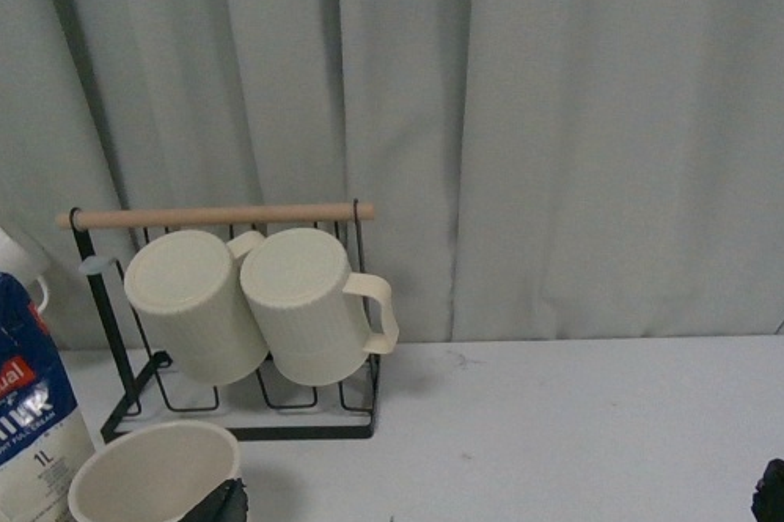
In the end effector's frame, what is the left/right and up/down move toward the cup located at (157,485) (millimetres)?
Aligning the claw with the cup located at (157,485) in the tool frame takes 188 millimetres to the left and 223 millimetres down.
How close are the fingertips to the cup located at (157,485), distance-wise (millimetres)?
The distance separating the cup located at (157,485) from the fingertips is 377 millimetres.
